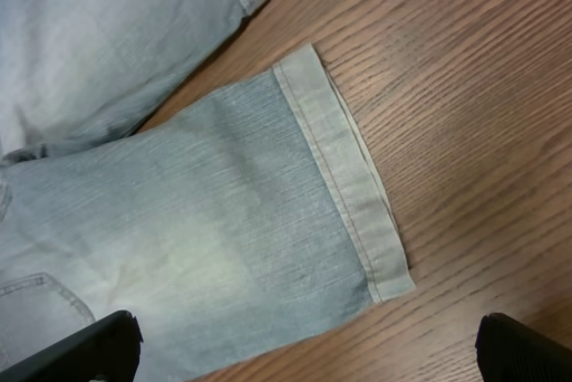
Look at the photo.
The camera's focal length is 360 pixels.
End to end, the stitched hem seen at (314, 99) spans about 8.1 inches.
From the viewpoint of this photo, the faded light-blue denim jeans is 12.7 inches away.
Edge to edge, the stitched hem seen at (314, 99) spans 1.5 inches.
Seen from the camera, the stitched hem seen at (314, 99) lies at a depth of 11.1 inches.
